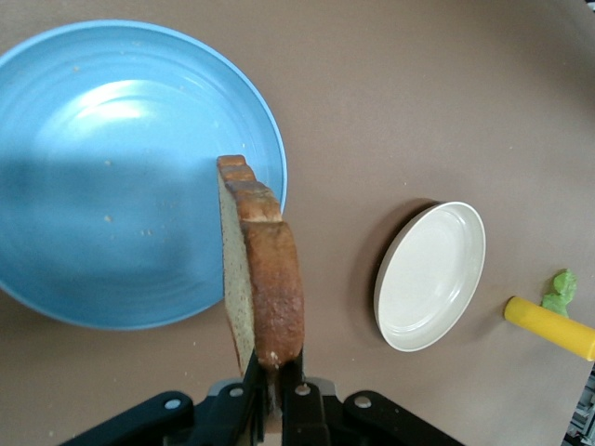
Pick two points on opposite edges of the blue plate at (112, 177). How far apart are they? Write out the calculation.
Physical size: about 19.7 cm
Edges: (143, 23), (143, 328)
Size in pixels = 328 - 23 = 305 px
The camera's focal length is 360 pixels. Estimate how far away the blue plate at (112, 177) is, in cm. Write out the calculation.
Distance = focal length * physical size / size in pixels = 360 * 19.7 / 305 = 23.3 cm
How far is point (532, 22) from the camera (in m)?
0.452
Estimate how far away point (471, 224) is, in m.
0.466
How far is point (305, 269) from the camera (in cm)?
36.0
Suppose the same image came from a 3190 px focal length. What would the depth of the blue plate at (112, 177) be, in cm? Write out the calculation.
Distance = focal length * physical size / size in pixels = 3190 * 19.7 / 305 = 206.0 cm
